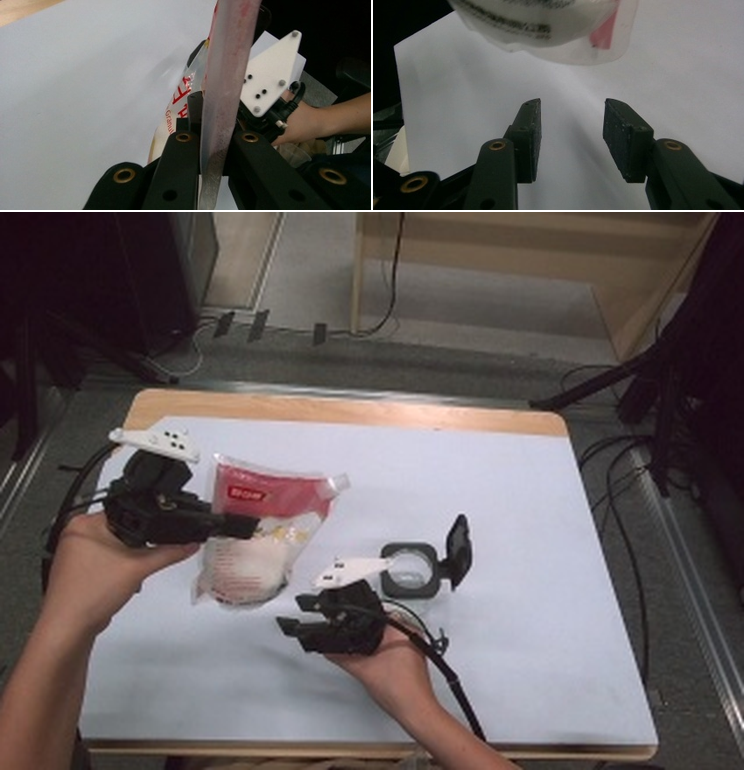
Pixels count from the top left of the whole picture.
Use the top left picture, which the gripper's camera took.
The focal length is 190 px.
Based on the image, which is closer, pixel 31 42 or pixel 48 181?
pixel 48 181

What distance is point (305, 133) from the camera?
272 mm

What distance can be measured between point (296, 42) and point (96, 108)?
10.88 inches

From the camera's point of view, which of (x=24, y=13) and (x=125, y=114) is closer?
(x=125, y=114)

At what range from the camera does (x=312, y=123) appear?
274mm

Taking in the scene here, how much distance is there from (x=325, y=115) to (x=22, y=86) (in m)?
0.45

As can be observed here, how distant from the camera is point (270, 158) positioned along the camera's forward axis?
0.06 m

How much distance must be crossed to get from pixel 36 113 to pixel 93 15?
0.23m

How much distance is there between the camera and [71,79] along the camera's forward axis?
0.999 ft

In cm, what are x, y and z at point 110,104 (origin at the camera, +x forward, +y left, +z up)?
(30.4, 12.1, 0.1)

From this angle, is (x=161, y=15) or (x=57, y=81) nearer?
(x=57, y=81)

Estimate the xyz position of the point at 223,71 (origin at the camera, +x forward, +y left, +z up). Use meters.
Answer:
(0.061, -0.012, 0.011)

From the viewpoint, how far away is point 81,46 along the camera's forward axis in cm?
33.8

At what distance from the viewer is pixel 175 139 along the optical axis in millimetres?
75

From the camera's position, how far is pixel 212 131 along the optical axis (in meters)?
0.07

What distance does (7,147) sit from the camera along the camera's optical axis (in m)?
0.24

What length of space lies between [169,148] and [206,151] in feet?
0.06
